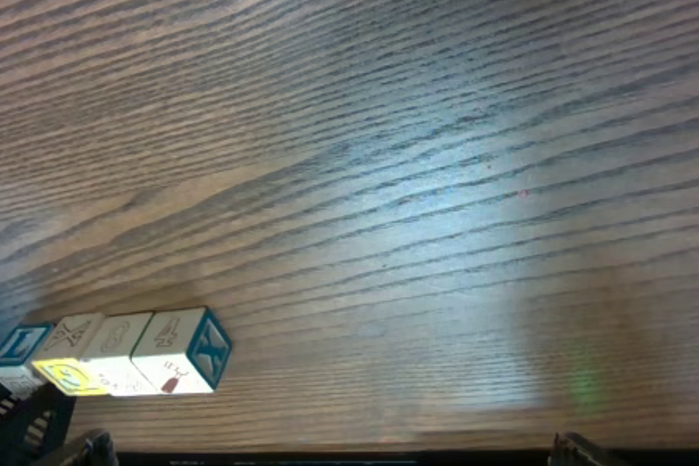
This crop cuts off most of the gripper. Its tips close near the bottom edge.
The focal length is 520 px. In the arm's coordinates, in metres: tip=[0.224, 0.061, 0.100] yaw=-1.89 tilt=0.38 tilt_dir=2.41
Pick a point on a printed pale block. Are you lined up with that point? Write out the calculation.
Printed pale block: at (56, 361)
Spot straight below the gripper: (384, 147)
Offset right in the image ≈ -0.149 m
Offset up in the image ≈ -0.118 m
Image right, in the arm's axes = (cos(yaw), sin(yaw)) = (cos(-1.89), sin(-1.89)) = (-0.314, -0.949)
Image up, in the arm's axes = (-sin(yaw), cos(yaw)) = (0.949, -0.314)
Move = offset right × image right + offset up × image up = -0.149 × (-0.314, -0.949) + (-0.118) × (0.949, -0.314) = (-0.065, 0.178) m
New position = tip + move = (0.224, 0.061) + (-0.065, 0.178) = (0.159, 0.239) m
Distance to move = √((-0.065)² + 0.178²) = 0.189 m
Lined up (within 0.02 m)? 0.189 ≥ 0.02, so no
